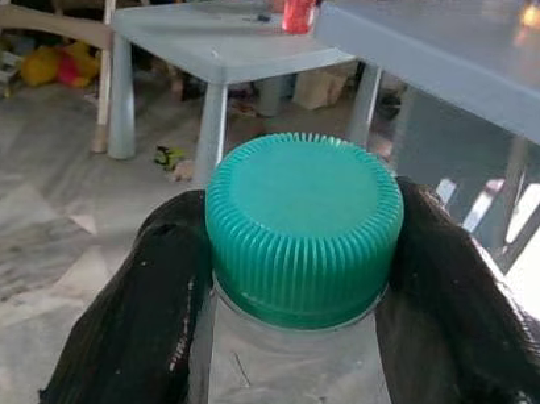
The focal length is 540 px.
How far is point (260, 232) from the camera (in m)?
0.075
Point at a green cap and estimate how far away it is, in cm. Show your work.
Pixel: (304, 209)
Endpoints: (208, 231), (398, 231)
Apparent size = 398 - 208 = 190 px
Actual size ≈ 2.8 cm
Depth = focal length × actual size / apparent size = 540 × 2.8 / 190 = 8.0 cm
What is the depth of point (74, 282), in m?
1.217
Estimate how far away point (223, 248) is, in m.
0.078
